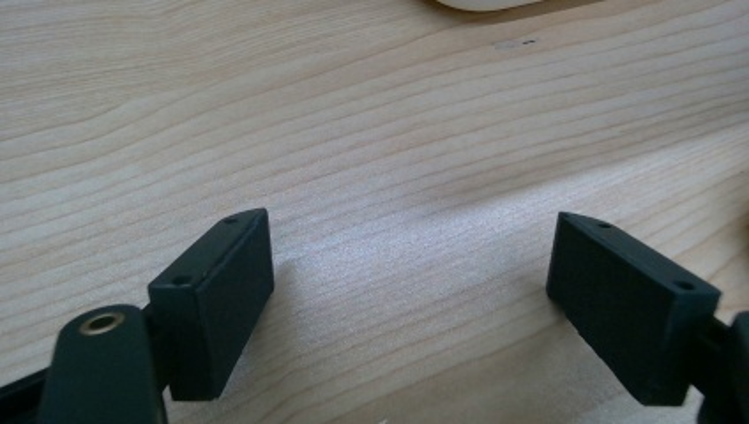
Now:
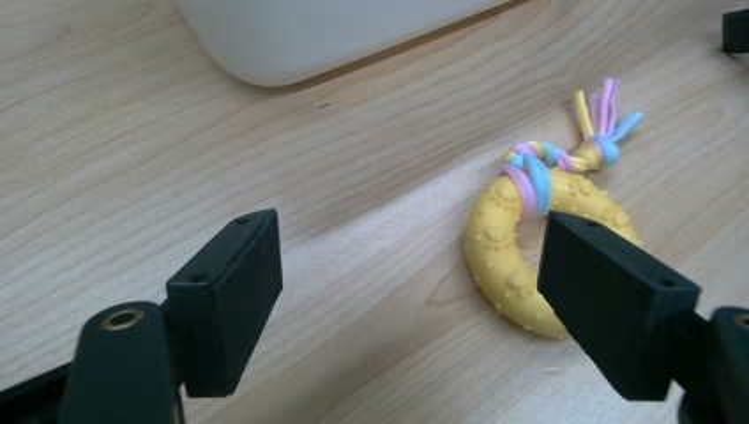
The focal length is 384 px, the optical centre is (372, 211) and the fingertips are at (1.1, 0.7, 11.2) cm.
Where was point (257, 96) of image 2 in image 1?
[448, 22]
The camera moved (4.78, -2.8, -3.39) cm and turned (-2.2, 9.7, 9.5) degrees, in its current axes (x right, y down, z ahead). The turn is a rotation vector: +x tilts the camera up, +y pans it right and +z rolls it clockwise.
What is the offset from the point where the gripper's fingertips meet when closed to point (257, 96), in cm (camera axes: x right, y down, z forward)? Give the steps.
In image 1: (448, 22)
Lens distortion: small
With the camera's turn undone = (448, 22) rotated by (2.2, -9.7, -9.5) degrees = (350, 1)
Shift in y = 1 − 96 = -95 px
Pixels from centre = 1 − 211 = -210 px
Depth = (focal length × move down − pixels from centre × move ahead) ÷ shift = (384 × (-2.8) − (-210) × (-3.39)) ÷ (-95) = (-1075.2 − 711.9) ÷ (-95) = -1787.1 ÷ (-95) = 18.8 cm
Right of the camera = (x − centre x) × depth ÷ focal length = (257 − 372) × 18.8 ÷ 384 = -5.6 cm
Down from the camera = (y − centre y) × depth ÷ focal length = (96 − 211) × 18.8 ÷ 384 = -5.6 cm
Offset = (right, down, depth) − fingertips = (-5.6, -5.6, 18.8) − (1.1, 0.7, 11.2) = (-6.7, -6.3, 7.6) cm
Would closing now pinch that exact spot? no
